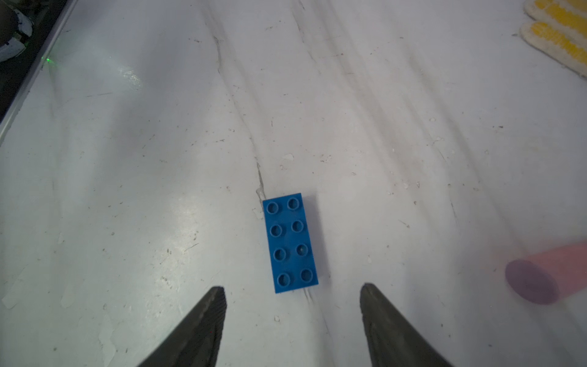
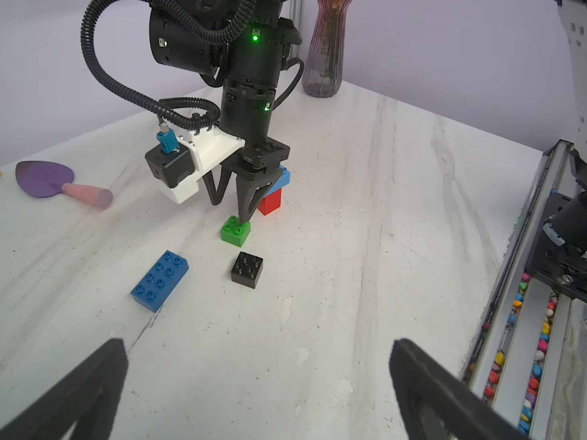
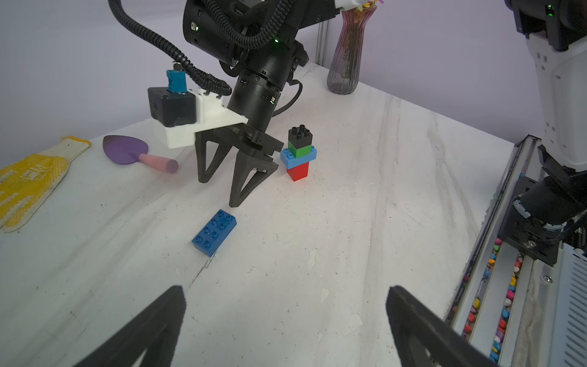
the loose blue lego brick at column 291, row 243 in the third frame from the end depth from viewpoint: 16 centimeters
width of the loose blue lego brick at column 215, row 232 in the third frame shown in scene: 4 centimeters
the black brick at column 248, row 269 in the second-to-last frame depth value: 34 centimeters
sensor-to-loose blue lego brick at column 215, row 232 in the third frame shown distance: 32 centimeters
